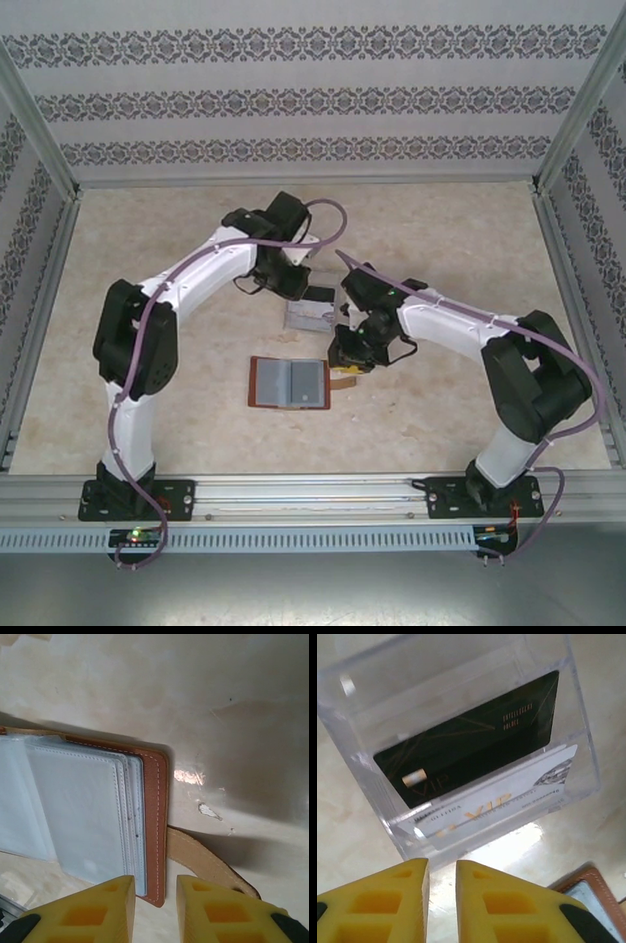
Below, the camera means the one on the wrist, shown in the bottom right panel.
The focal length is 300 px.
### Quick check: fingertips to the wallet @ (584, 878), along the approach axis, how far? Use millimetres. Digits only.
77

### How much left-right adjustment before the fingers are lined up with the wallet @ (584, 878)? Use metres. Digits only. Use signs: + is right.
+0.097

